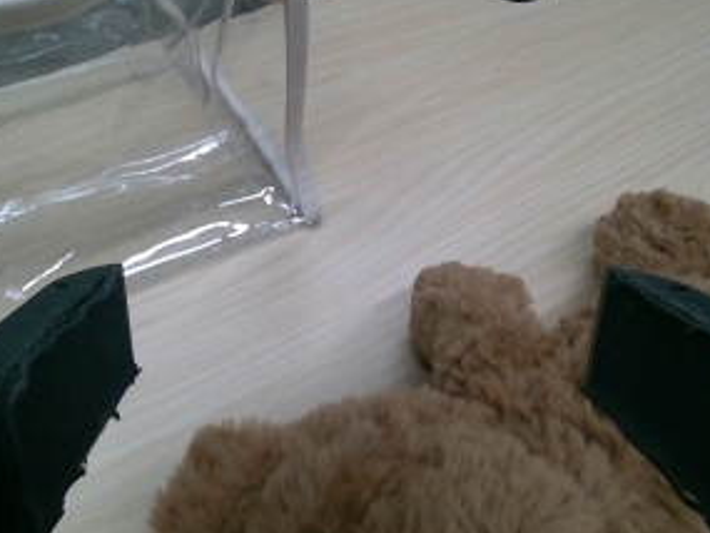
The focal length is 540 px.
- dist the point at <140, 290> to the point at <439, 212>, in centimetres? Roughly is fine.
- ~19 centimetres
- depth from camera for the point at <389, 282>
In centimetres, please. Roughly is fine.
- ~32 centimetres
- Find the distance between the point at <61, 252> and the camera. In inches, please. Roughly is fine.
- ~12 inches
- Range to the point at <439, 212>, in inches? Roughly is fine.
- ~14 inches
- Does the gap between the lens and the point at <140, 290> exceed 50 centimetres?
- No
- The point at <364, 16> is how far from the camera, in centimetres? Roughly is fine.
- ~47 centimetres
